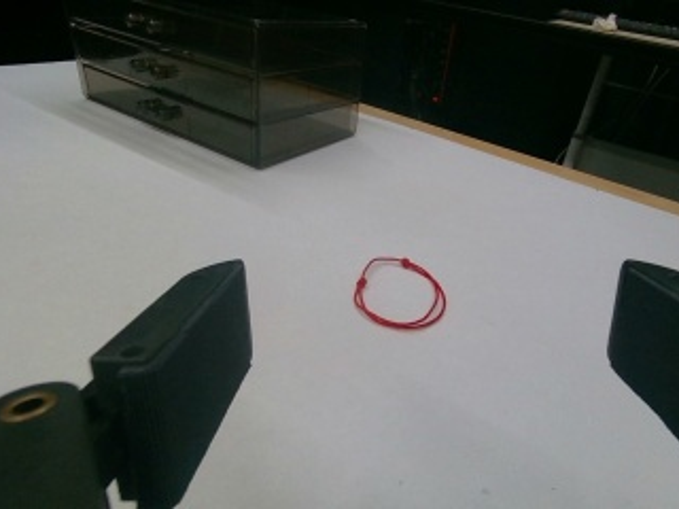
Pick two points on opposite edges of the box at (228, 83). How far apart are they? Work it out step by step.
Physical size ≈ 26.4 cm
Opposite edges: (81, 78), (358, 88)
Size in pixels = √((358 - 81)² + (88 - 78)²) = 277 px
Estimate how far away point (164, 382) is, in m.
0.06
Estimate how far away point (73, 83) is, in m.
0.49
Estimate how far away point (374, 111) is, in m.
0.60
